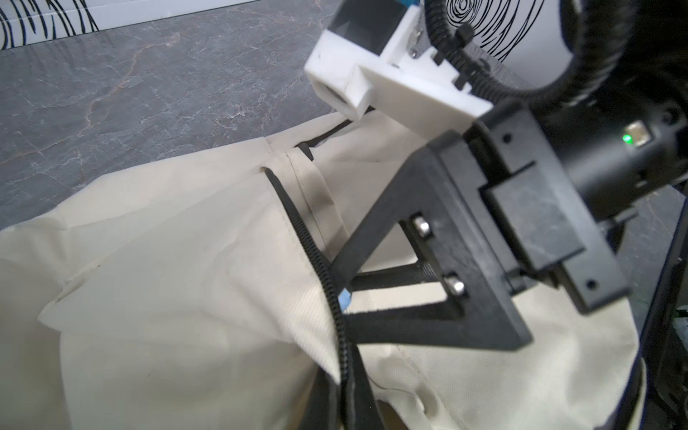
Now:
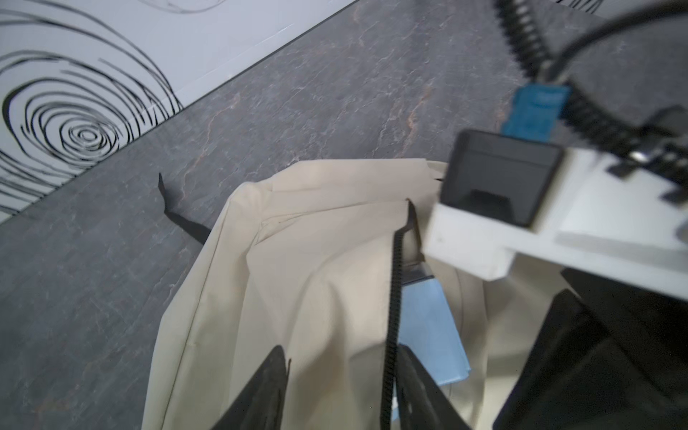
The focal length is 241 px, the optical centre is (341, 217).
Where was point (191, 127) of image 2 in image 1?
[108, 52]
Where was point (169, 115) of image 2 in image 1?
[75, 32]
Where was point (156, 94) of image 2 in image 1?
[60, 1]
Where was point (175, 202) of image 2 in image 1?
[74, 130]
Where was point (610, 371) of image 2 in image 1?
moved
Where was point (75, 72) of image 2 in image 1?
out of view
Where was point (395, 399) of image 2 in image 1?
moved
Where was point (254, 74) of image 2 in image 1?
[201, 19]
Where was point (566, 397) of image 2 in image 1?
moved
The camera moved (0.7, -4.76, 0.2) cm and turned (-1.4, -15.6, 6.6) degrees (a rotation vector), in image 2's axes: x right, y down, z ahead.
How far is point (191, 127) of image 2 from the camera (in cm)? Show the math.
In image 1: (108, 52)
Lens distortion: small, but non-square pixels can throw off triangulation
Depth by eye ≈ 38.9 cm
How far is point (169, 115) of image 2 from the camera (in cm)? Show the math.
In image 1: (75, 32)
Lens distortion: small, but non-square pixels can throw off triangulation
Depth by eye ≈ 44.0 cm
